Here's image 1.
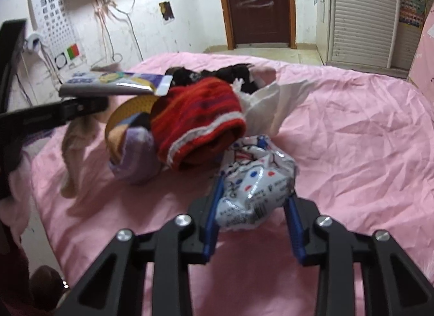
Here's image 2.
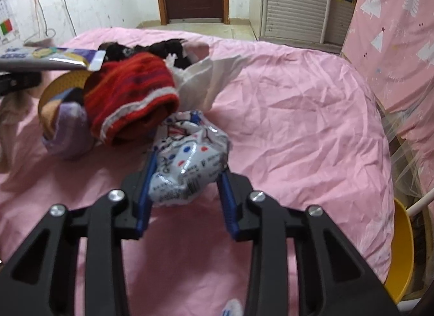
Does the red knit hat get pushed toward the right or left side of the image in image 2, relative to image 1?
left

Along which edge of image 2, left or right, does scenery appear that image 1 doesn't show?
right

